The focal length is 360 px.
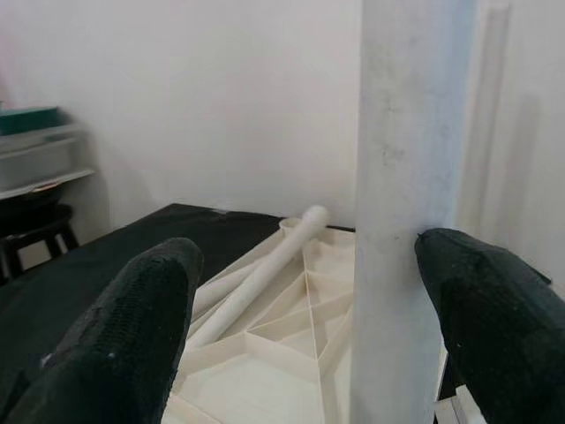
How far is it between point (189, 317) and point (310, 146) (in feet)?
2.42

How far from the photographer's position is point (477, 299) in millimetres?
71

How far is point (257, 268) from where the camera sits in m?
0.58

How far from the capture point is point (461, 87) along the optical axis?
0.309 feet

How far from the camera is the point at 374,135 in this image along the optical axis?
0.10 meters

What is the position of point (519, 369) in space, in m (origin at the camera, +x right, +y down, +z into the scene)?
(0.040, 0.027, 0.061)

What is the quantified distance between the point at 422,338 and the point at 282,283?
1.620 ft

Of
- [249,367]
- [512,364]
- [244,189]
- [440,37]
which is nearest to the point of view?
[512,364]

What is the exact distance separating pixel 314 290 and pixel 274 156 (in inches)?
14.39

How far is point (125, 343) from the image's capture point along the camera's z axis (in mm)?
61

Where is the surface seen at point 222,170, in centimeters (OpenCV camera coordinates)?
(-15.2, -10.3, 87.8)

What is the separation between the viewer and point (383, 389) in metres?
0.12

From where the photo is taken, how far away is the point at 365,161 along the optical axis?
104mm

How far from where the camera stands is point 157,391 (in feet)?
0.22

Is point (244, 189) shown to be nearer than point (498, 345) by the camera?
No

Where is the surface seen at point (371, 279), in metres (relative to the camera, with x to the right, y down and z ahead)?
(0.027, 0.020, 0.110)

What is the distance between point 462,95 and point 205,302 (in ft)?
1.57

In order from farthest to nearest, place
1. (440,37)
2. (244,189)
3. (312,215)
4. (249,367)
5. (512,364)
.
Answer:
(244,189), (312,215), (249,367), (440,37), (512,364)

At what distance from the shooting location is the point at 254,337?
45.2 cm

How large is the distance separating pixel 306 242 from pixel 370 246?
563 mm

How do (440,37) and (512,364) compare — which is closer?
(512,364)

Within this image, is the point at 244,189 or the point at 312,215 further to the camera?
the point at 244,189

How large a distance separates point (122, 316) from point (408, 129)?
0.08 meters
